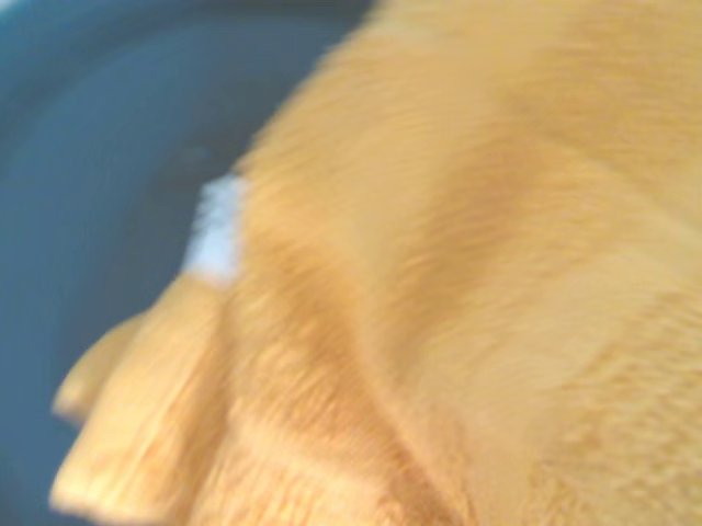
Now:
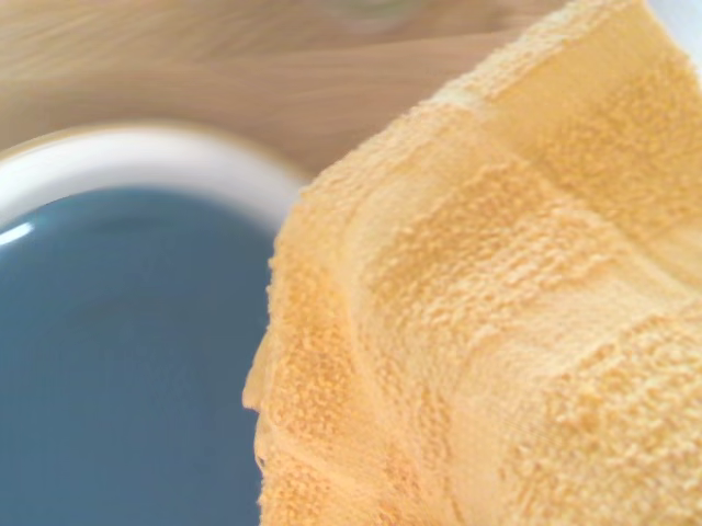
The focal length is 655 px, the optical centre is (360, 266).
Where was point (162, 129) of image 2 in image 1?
out of view
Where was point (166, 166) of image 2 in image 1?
out of view
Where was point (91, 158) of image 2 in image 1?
out of view
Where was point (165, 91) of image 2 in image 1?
out of view
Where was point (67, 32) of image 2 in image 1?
out of view
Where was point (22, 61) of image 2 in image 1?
out of view
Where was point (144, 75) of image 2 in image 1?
out of view
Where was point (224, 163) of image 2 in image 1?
out of view
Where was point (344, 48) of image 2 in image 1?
out of view
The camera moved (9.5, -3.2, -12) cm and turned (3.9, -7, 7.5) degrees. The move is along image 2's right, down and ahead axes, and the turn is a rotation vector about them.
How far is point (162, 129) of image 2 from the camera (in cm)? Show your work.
Same point in image 1: out of view, so can't triangulate
Estimated depth ≈ 32.0 cm
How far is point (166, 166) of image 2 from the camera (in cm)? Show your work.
Same point in image 1: out of view, so can't triangulate
Estimated depth ≈ 31.9 cm
